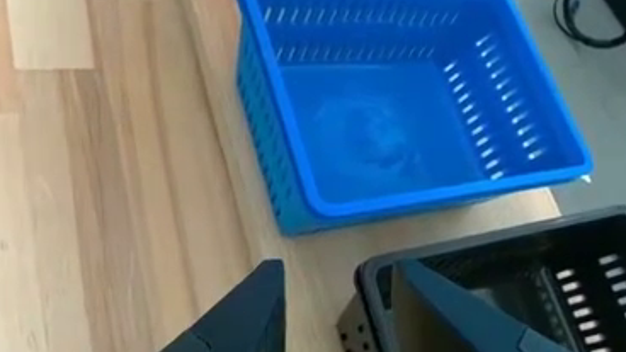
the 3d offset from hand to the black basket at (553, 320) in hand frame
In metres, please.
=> 0.124 m right, 0.110 m down and 0.147 m forward
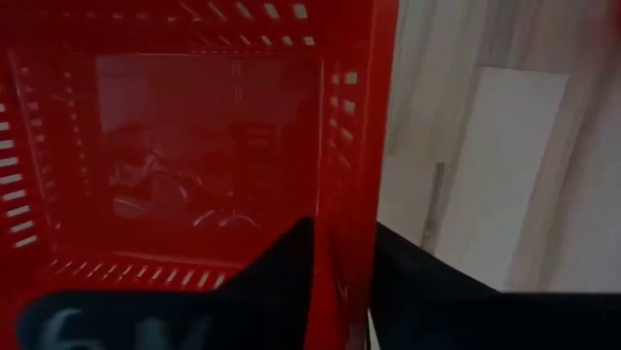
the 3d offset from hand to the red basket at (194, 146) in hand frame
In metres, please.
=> 0.073 m left, 0.014 m up and 0.066 m forward
